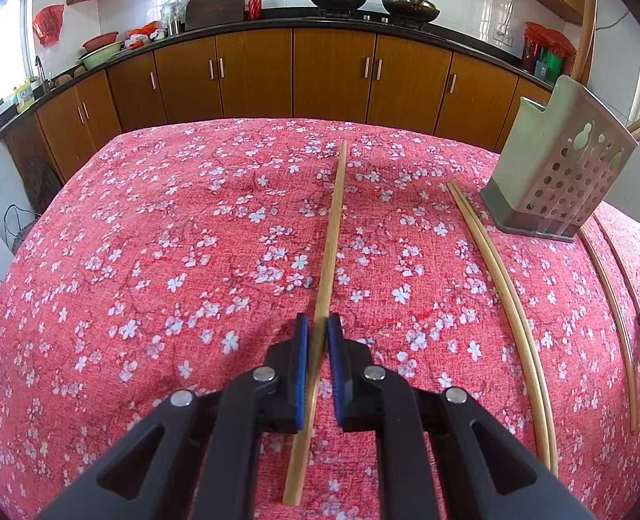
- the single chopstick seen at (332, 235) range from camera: 6.3 in.
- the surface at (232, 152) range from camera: 8.8 in.
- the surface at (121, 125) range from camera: 45.9 in.
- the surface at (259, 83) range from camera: 41.7 in.
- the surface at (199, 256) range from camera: 5.8 in.
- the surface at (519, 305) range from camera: 5.3 in.
